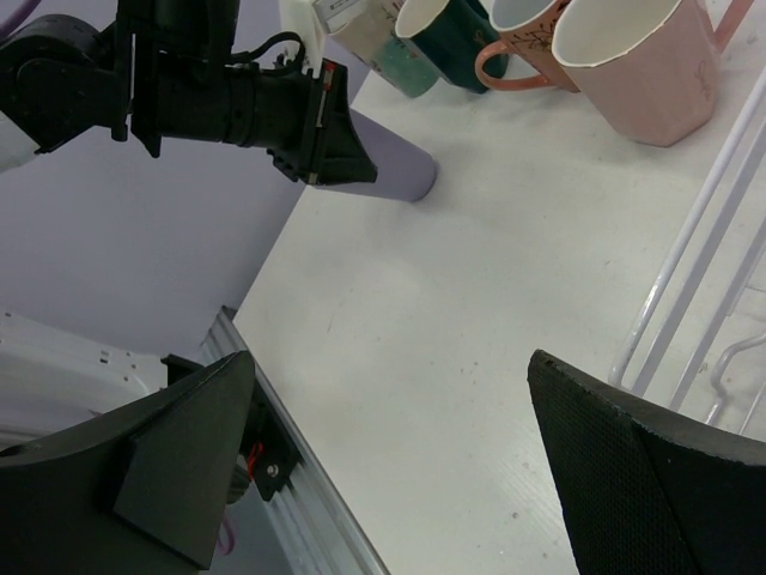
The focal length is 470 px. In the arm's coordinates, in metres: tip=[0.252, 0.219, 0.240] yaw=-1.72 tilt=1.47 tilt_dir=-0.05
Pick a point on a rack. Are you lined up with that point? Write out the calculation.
Rack: pixel (692, 356)
Where the gripper would land if lowered vertically: (650, 463)
Error right in the picture ~ 0.043 m
Error up in the picture ~ 0.056 m
Picture right, in the arm's axes = (cos(yaw), sin(yaw)) = (cos(-1.72), sin(-1.72)) = (-0.149, -0.989)
Picture up, in the arm's axes = (-sin(yaw), cos(yaw)) = (0.989, -0.149)
Move = error right * picture right + error up * picture up = 0.043 * (-0.149, -0.989) + 0.056 * (0.989, -0.149) = (0.049, -0.051) m
New position = tip + move = (0.252, 0.219) + (0.049, -0.051) = (0.301, 0.168) m
Length of the move = sqrt(0.049**2 + (-0.051)**2) = 0.071 m
Lined up (within 0.02 m)? 0.071 >= 0.02, so no
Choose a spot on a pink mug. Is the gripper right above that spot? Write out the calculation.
Pink mug: pixel (642, 59)
Where the gripper would land if lowered vertically: (650, 463)
Error right in the picture ~ 0.088 m
Error up in the picture ~ 0.199 m
Picture right, in the arm's axes = (cos(yaw), sin(yaw)) = (cos(-1.72), sin(-1.72)) = (-0.149, -0.989)
Picture up, in the arm's axes = (-sin(yaw), cos(yaw)) = (0.989, -0.149)
Move = error right * picture right + error up * picture up = 0.088 * (-0.149, -0.989) + 0.199 * (0.989, -0.149) = (0.184, -0.117) m
New position = tip + move = (0.252, 0.219) + (0.184, -0.117) = (0.436, 0.102) m
Length of the move = sqrt(0.184**2 + (-0.117)**2) = 0.218 m
Lined up (within 0.02 m)? 0.218 >= 0.02, so no
